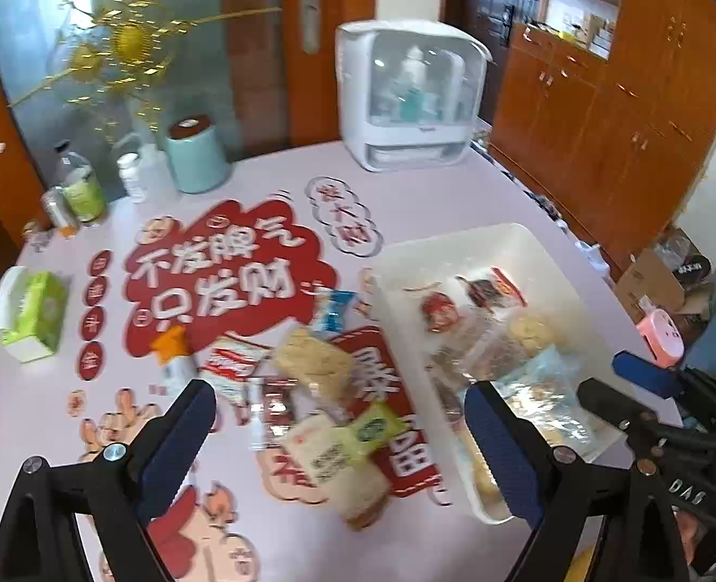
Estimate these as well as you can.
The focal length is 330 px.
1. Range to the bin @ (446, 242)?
around 40.7 centimetres
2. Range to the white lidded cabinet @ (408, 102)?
around 54.4 centimetres
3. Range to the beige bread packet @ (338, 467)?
around 29.7 centimetres
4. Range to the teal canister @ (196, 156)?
around 51.5 centimetres
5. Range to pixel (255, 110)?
around 62.4 centimetres
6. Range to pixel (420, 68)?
around 50.8 centimetres
